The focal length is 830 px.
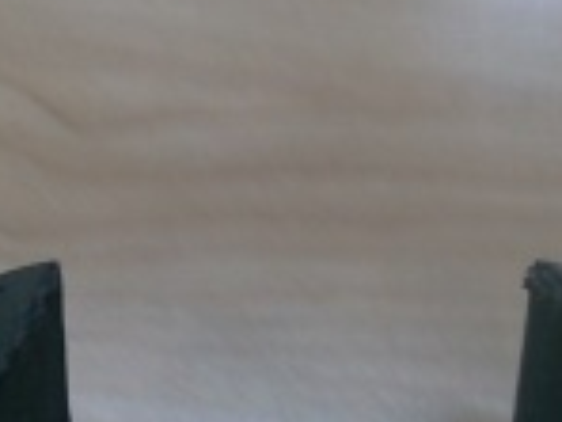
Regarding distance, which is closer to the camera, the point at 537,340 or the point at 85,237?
the point at 537,340

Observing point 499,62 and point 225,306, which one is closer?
point 225,306

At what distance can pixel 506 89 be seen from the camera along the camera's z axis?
16.1 centimetres

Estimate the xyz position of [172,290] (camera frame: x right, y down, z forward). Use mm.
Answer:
(-18, 13, 134)

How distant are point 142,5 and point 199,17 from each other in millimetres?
13

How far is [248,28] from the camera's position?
0.171 meters

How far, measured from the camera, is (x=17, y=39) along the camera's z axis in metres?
0.169

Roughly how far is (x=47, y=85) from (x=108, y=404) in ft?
0.227

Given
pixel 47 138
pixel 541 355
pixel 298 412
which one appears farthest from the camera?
pixel 47 138

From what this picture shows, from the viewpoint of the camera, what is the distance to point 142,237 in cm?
14.0

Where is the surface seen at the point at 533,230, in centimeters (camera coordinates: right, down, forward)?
(4.2, 0.3, 14.2)

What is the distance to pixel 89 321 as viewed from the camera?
131mm

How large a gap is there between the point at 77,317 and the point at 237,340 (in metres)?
0.026

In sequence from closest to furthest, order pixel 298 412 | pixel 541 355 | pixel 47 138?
pixel 541 355
pixel 298 412
pixel 47 138

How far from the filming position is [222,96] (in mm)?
160

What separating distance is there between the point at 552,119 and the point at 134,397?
0.091m

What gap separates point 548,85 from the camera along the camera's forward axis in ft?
0.531

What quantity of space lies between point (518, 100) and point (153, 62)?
7.0cm

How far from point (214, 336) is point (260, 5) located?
0.078 m

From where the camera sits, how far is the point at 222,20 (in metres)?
0.172

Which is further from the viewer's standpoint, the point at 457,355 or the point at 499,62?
the point at 499,62

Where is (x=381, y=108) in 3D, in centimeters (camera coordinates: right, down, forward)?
(1.8, -1.9, 15.8)

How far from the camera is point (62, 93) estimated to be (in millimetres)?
160
